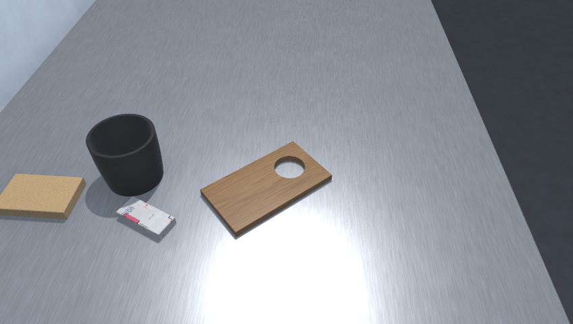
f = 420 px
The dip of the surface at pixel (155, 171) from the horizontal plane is 85 degrees.
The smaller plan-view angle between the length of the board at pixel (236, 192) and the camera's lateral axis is 38 degrees.
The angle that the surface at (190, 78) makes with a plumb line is 90 degrees.
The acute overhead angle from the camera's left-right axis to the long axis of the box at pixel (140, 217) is 29 degrees.
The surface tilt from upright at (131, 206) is 90 degrees.
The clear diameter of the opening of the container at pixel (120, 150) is 8.3 centimetres.
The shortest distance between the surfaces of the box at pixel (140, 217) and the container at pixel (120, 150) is 0.9 centimetres.
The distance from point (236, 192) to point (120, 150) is 19.7 centimetres.
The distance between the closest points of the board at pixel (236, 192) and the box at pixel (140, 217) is 5.2 centimetres.
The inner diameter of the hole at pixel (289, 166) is 4.7 centimetres.
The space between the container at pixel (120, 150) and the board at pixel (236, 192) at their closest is 6.7 centimetres.
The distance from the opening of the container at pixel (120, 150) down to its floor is 8.2 centimetres.
